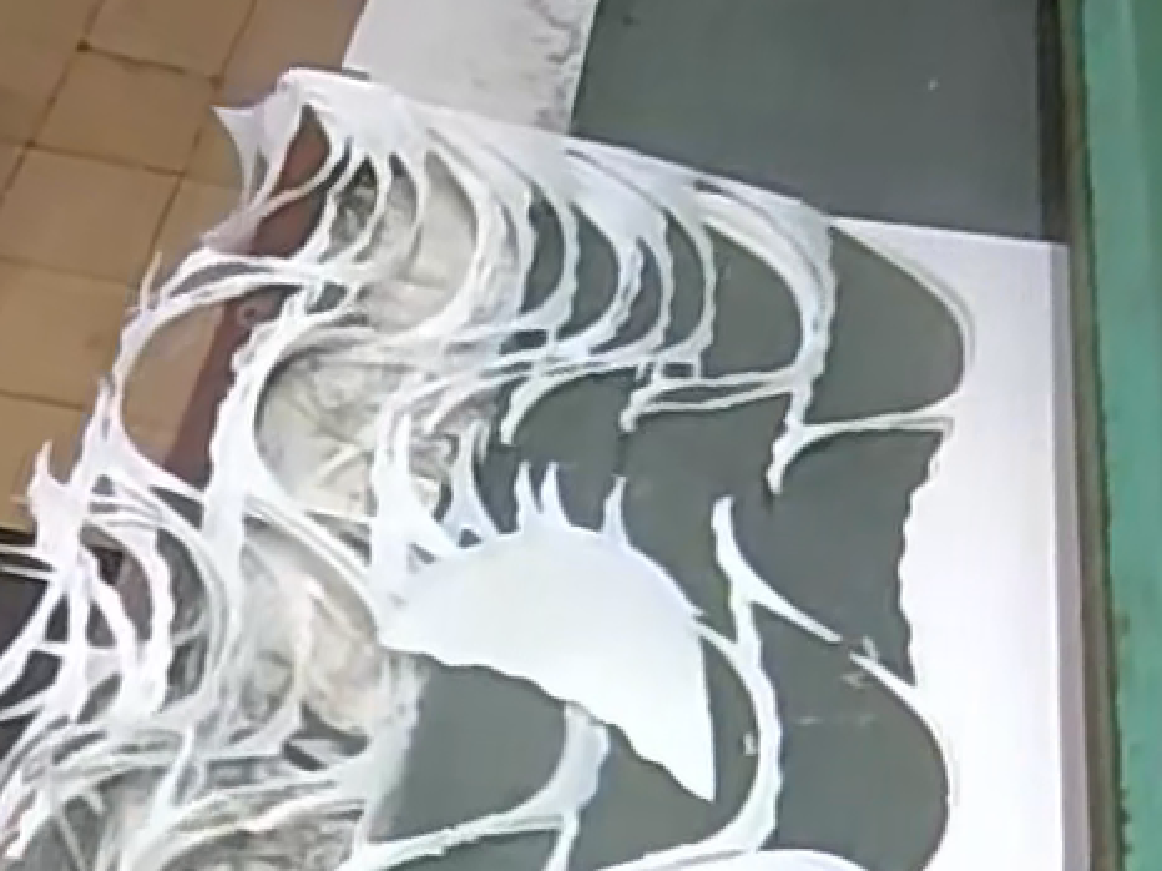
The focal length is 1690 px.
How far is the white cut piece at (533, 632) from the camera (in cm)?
67.7
